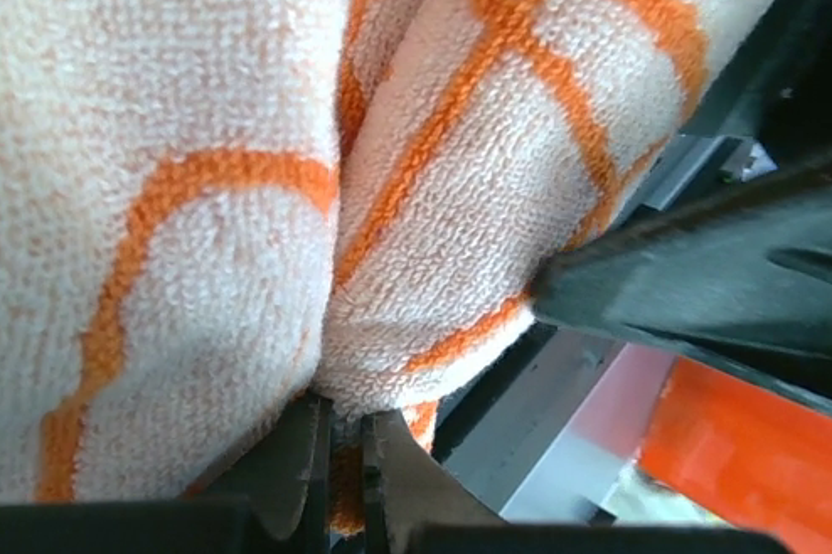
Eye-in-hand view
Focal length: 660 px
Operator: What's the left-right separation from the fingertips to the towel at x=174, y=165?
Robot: Left 1.9 centimeters
